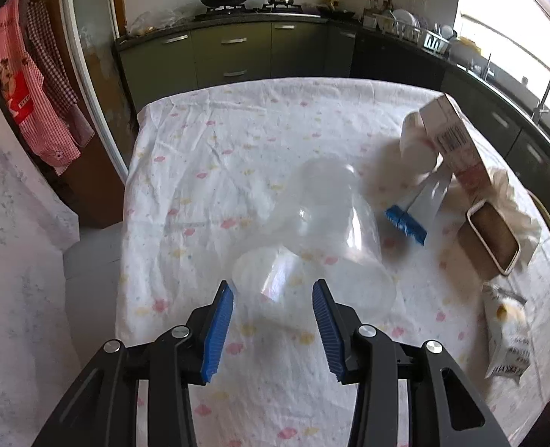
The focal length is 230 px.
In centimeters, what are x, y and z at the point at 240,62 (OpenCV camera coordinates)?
(-19.5, -95.7, 113.1)

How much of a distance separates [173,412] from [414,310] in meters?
0.152

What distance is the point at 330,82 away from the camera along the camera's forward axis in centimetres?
29.7

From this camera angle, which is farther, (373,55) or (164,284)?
(373,55)

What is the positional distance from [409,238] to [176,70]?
138.5 cm

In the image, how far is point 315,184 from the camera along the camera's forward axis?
18.9 centimetres

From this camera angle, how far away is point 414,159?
0.197 meters

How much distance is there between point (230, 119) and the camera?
0.248 metres

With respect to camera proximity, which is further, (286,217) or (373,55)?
(373,55)

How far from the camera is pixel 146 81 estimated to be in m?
0.981

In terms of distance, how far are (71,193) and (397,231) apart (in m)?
1.190

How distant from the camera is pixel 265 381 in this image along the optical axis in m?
0.107

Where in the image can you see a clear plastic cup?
(310, 254)

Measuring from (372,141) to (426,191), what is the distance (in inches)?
4.15

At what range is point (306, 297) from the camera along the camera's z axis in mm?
138

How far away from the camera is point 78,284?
79.1 centimetres

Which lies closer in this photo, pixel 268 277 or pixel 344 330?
pixel 344 330

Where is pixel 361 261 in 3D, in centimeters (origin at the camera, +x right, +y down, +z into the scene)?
(5.8, 2.5, 14.7)
